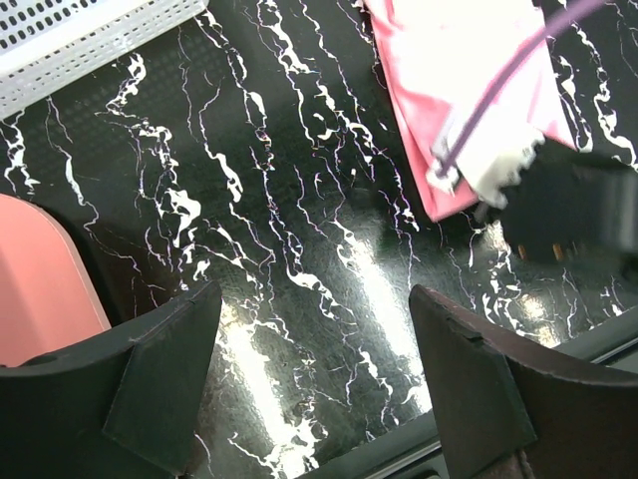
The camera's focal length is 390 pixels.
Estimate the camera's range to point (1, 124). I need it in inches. 14.8
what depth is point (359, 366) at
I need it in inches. 15.5
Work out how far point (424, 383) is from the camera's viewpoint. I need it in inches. 15.7
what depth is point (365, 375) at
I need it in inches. 15.5
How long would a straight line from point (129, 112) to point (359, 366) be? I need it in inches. 13.6
